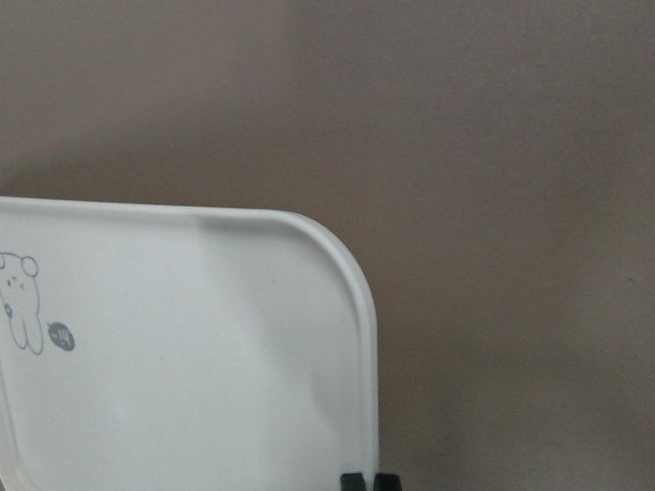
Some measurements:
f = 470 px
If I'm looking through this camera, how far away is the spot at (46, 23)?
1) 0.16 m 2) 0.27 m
2
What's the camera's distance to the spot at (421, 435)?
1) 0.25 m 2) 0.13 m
1
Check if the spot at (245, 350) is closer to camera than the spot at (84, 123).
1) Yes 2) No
1
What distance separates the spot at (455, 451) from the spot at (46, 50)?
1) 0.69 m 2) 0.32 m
2
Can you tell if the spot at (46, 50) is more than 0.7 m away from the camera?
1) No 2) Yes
1
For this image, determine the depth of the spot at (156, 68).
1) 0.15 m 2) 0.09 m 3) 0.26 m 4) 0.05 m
3
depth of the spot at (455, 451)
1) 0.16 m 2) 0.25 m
2
